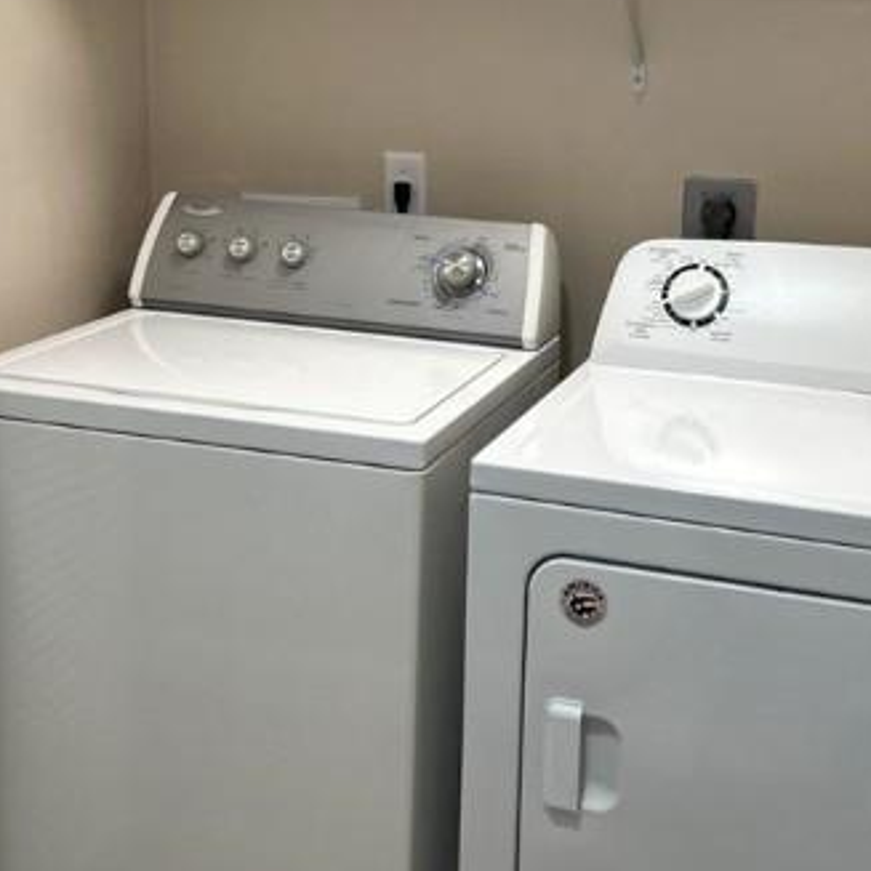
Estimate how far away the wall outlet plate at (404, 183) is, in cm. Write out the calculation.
Edge pixels: (404, 151), (404, 214)
Actual span ≈ 10.6 cm
Apparent span = 214 − 151 = 63 px
Focal length ≈ 1530 px
Distance = focal length × actual span ÷ apparent span = 1530 × 10.6 ÷ 63 = 257.4 cm
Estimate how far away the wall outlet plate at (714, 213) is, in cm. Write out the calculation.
Edge pixels: (681, 208), (756, 208)
Actual span ≈ 11.7 cm
Apparent span = 756 − 681 = 75 px
Distance = focal length × actual span ÷ apparent span = 1530 × 11.7 ÷ 75 = 238.7 cm
